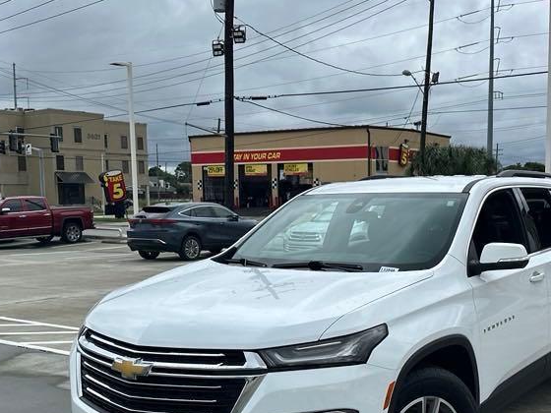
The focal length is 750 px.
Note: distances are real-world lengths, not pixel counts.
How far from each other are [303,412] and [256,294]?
77 cm

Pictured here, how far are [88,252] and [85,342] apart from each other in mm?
22071

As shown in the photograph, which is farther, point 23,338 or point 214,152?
point 214,152

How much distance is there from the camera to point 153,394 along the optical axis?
11.0 feet

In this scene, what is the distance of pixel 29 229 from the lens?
2804 centimetres

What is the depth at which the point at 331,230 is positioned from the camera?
485 cm

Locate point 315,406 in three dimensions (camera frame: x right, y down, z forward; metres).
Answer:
(0.17, 0.85, 3.14)

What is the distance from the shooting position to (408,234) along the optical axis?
4462mm

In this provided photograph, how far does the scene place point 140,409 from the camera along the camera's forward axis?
134 inches

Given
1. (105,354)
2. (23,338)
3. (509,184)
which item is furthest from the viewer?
(23,338)

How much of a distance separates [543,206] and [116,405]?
11.9ft

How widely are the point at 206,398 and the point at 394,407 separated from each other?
86cm

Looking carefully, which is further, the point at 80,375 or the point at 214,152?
the point at 214,152

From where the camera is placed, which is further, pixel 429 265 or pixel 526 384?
pixel 526 384

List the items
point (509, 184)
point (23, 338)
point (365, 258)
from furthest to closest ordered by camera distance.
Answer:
point (23, 338)
point (509, 184)
point (365, 258)

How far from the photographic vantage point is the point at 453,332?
3799 millimetres

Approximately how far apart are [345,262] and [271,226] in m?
1.13

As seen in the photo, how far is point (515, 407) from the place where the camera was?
225 inches

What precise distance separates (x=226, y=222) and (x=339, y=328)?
61.5ft

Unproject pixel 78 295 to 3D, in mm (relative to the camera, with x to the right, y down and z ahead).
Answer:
(-3466, 1596, 13681)

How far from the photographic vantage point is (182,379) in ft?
10.7

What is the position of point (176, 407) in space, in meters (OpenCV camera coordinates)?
(-0.43, 0.88, 3.28)

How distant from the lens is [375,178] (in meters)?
5.75
